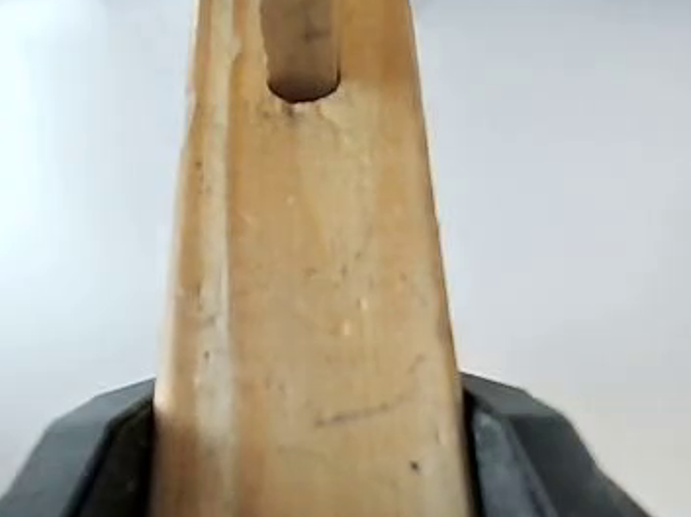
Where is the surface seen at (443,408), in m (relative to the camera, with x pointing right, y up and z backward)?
(0.013, -0.020, -0.076)

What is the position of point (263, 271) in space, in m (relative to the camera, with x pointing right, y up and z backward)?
(-0.012, -0.002, -0.087)

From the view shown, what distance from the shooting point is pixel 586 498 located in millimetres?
58

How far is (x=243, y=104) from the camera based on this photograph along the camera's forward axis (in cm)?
10.2

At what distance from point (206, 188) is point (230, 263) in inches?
0.55

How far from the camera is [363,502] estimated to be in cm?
6.9

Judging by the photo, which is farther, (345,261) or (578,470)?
(345,261)

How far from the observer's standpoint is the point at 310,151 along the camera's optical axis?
9.8 centimetres

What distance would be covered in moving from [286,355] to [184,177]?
0.117ft

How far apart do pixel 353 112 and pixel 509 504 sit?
2.59 inches

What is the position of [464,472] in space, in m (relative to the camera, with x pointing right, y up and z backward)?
(0.015, -0.027, -0.072)

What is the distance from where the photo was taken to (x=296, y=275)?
87 mm

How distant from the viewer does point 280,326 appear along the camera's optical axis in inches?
3.27

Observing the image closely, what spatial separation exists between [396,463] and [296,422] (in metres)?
0.01

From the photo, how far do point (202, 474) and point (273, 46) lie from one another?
6.6 cm

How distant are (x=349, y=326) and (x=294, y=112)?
0.04 m

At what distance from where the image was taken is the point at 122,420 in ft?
0.24

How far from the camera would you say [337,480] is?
2.79 inches

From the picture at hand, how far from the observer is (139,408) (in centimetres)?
7.6
